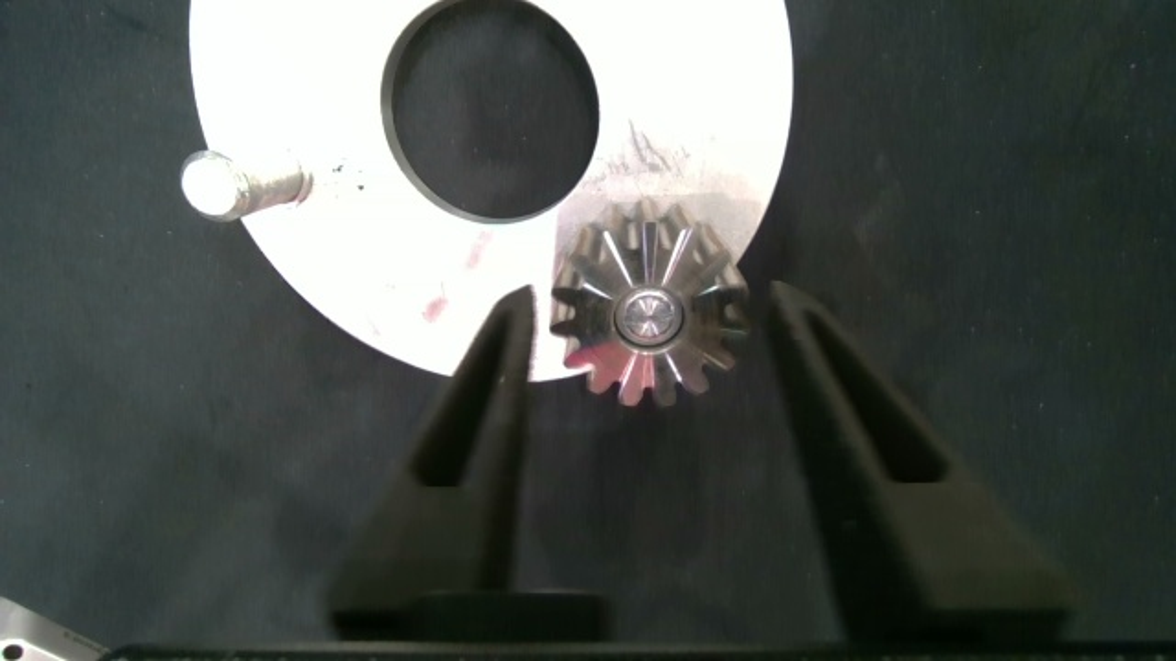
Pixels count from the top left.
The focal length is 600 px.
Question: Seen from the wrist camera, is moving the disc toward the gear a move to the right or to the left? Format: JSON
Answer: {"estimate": "right"}

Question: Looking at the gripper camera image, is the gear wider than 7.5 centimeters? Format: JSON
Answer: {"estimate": false}

